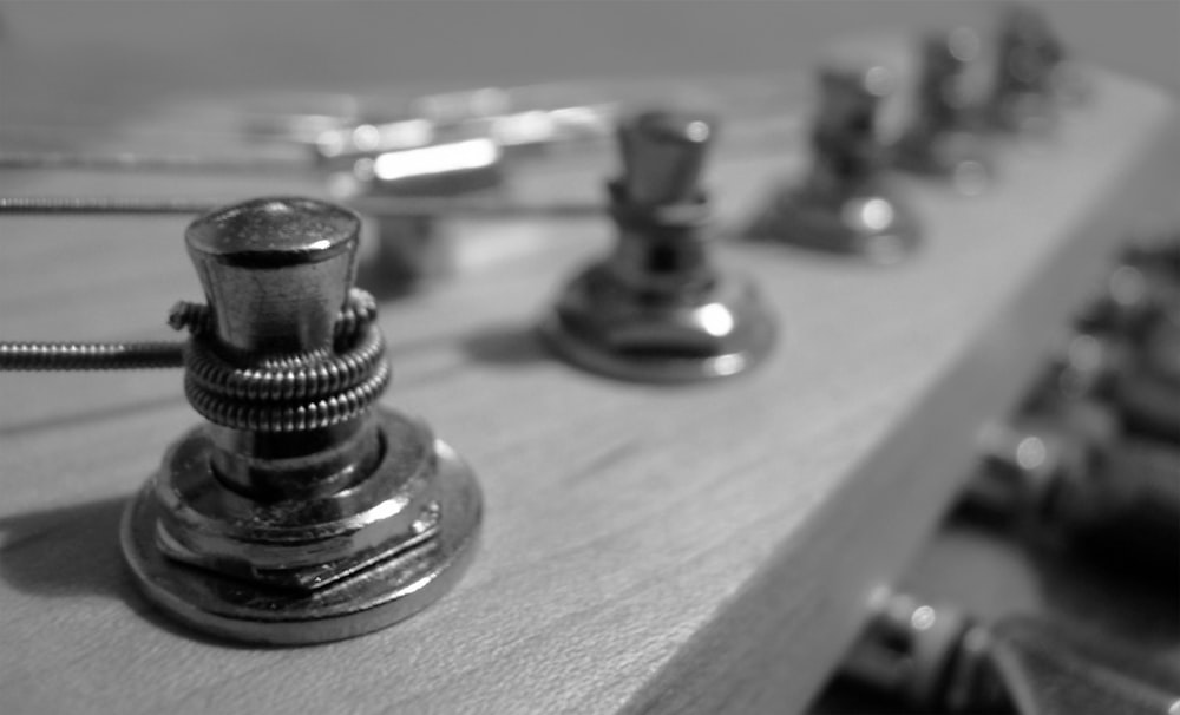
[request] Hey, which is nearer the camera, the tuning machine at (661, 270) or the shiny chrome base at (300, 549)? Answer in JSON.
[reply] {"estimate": "shiny chrome base"}
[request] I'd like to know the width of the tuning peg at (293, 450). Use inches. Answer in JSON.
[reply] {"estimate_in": 0.5}
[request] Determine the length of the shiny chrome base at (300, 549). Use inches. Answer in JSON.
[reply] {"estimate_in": 0.6}
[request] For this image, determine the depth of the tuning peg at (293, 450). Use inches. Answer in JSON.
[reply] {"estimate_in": 3.0}
